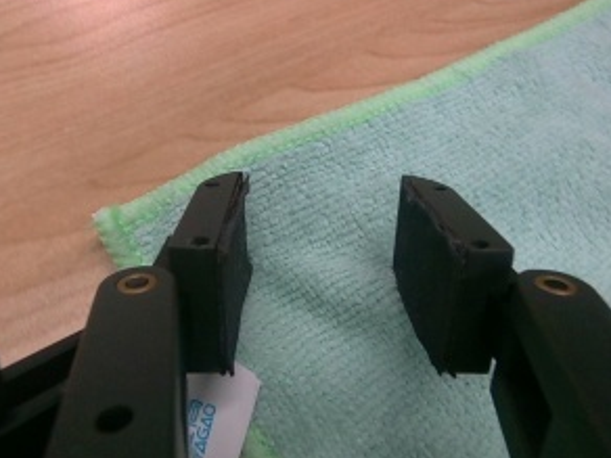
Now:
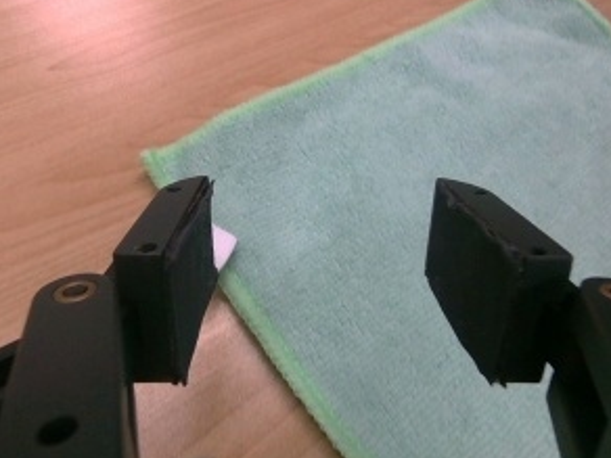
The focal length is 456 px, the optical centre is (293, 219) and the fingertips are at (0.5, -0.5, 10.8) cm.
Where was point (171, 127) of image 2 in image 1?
[159, 156]
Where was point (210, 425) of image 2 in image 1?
out of view
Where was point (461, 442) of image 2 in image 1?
out of view
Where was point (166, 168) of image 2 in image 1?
[135, 237]
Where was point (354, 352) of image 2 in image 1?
out of view
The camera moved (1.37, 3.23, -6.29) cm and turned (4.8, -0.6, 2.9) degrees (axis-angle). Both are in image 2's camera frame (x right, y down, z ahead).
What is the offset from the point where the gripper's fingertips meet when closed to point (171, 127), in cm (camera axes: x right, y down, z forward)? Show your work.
Same point in image 1: (159, 156)
Lens distortion: small
Corrected for the turn = (159, 156) rotated by (-4.8, 0.6, -2.9) degrees = (163, 201)
Shift in y = 201 - 127 = 74 px
Pixels from centre = 201 - 219 = -18 px
Depth = (focal length * move down - pixels from centre * move ahead) / shift = (456 * 3.23 - (-18) * (-6.29)) / 74 = (1472.88 - 113.22) / 74 = 1359.66 / 74 = 18.4 cm
Right of the camera = (x - centre x) * depth / focal length = (171 - 293) * 18.4 / 456 = -4.9 cm
Down from the camera = (y - centre y) * depth / focal length = (127 - 219) * 18.4 / 456 = -3.7 cm
Offset = (right, down, depth) - fingertips = (-4.9, -3.7, 18.4) - (0.5, -0.5, 10.8) = (-5.4, -3.2, 7.6) cm
If I closed now, would that point be between the fingertips? no
